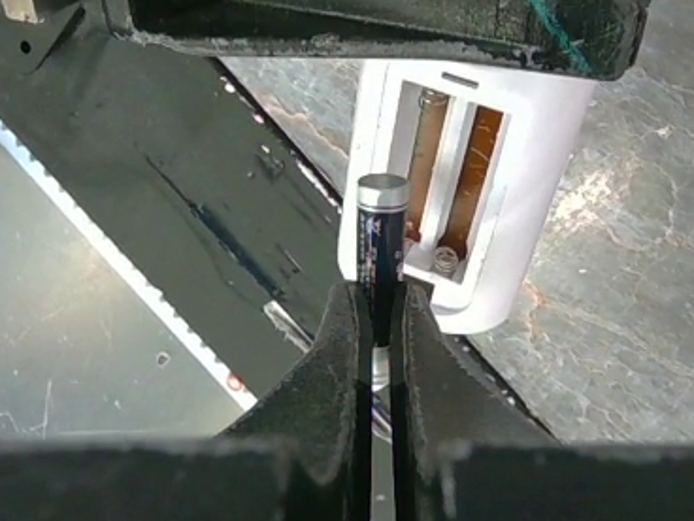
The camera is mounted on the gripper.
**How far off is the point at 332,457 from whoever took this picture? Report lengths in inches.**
Roughly 3in.

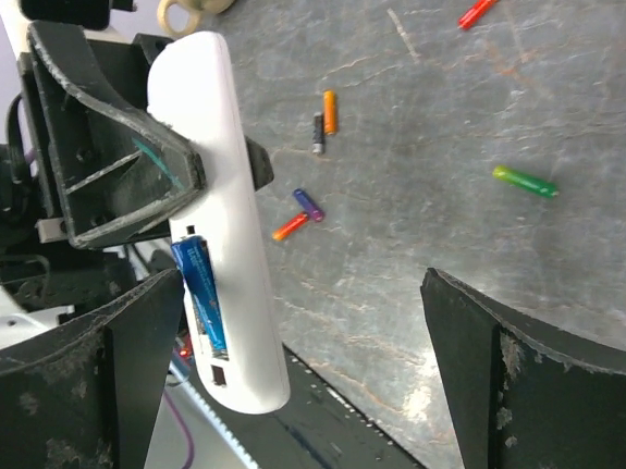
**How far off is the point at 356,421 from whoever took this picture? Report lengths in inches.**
Roughly 14in.

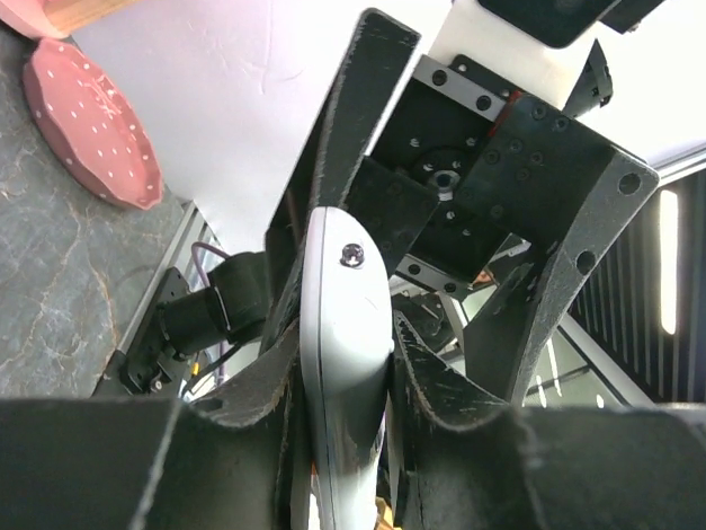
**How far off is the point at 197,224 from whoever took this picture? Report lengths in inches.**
Roughly 28in.

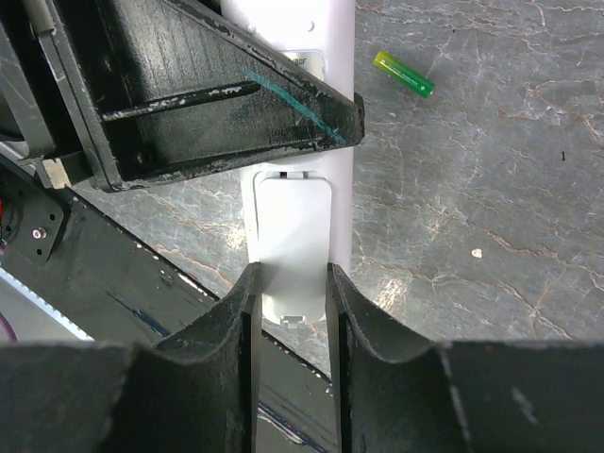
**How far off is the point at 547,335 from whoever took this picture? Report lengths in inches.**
Roughly 10in.

